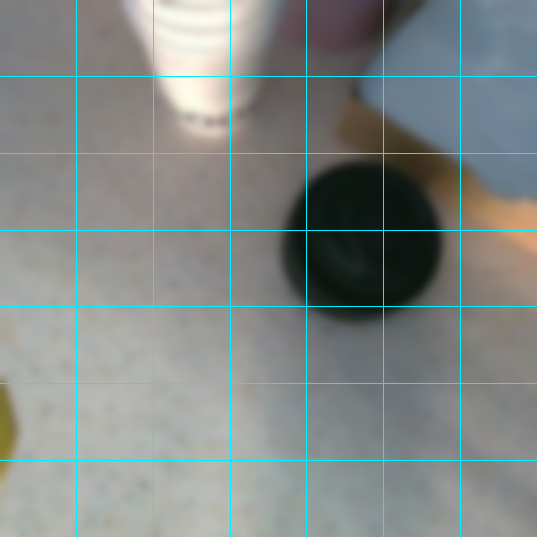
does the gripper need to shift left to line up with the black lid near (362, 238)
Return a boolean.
false
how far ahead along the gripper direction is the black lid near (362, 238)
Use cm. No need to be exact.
20 centimeters
